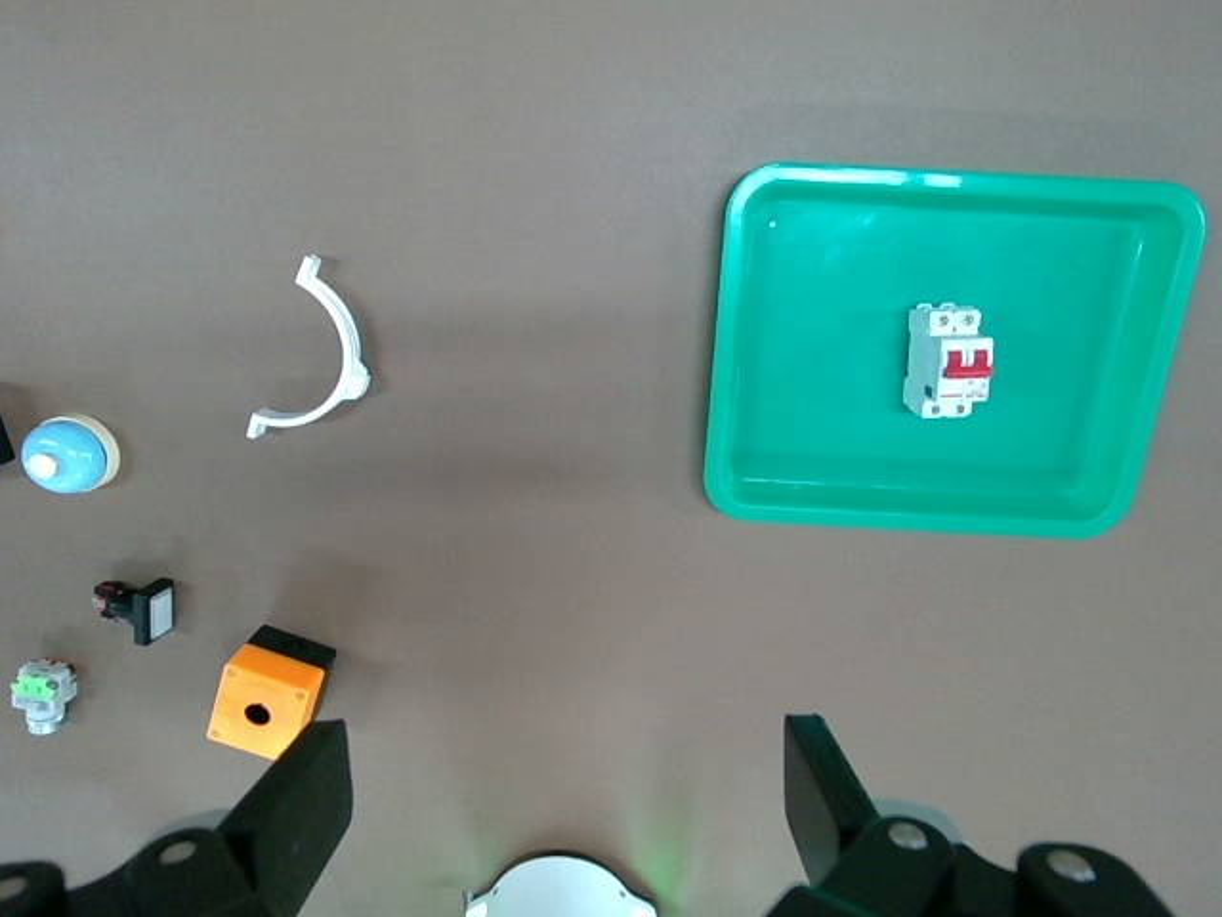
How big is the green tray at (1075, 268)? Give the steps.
Real size ≈ 33.1 cm
Edge pixels: (717, 338), (1169, 363)
Apparent size = √((1169 − 717)² + (363 − 338)²) = 453 px
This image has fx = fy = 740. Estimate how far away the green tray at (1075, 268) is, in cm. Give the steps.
Depth = focal length × real size / apparent size = 740 × 33.1 / 453 = 54.1 cm
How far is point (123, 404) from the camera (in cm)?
59.5
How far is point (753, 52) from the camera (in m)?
0.506
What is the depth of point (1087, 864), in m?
0.093
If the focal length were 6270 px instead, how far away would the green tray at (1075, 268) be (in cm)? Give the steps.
Depth = focal length × real size / apparent size = 6270 × 33.1 / 453 = 458.1 cm
